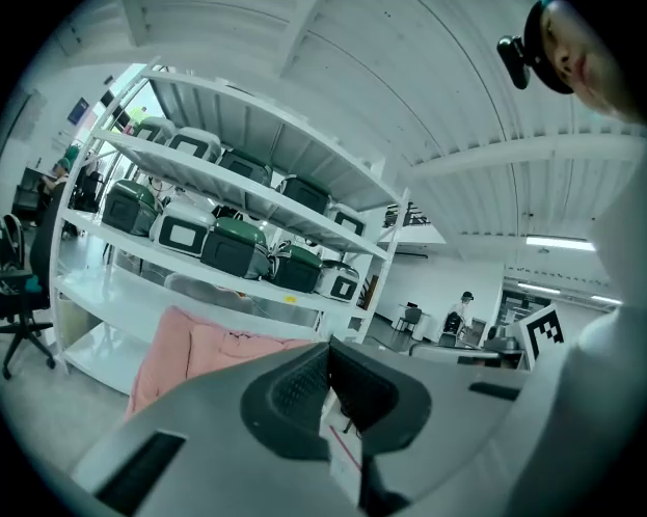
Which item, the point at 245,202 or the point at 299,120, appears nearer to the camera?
the point at 299,120

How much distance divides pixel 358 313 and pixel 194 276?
88.7 centimetres

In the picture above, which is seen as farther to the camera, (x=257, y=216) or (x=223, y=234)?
(x=257, y=216)

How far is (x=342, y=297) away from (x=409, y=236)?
3.317m

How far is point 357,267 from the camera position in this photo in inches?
55.06

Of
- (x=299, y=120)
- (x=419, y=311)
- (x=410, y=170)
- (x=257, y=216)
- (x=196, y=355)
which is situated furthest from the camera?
(x=419, y=311)

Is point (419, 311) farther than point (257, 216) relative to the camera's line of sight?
Yes

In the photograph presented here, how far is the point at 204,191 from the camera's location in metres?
0.948

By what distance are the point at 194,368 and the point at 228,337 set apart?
0.178 m

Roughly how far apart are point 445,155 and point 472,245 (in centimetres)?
228.9

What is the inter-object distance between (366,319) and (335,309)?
27.9 centimetres

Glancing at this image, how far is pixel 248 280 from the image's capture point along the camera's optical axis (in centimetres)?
67.5

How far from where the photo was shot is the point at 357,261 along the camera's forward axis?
54.69 inches

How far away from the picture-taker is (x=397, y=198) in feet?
3.299

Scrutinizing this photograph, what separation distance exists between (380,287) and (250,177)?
1025 millimetres

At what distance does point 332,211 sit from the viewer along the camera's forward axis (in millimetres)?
1019

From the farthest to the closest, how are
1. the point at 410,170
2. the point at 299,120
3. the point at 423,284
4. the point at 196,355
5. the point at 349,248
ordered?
the point at 423,284 > the point at 410,170 > the point at 349,248 > the point at 299,120 > the point at 196,355

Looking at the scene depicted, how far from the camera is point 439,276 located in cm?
348.9

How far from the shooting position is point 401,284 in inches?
170.18

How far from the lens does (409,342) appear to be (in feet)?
10.014

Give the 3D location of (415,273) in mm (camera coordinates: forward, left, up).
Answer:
(4060, -2626, -425)

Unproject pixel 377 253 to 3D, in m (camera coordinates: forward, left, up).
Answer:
(0.964, -0.343, 0.030)

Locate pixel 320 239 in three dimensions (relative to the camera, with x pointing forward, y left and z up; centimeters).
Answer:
(134.9, 2.7, 16.7)
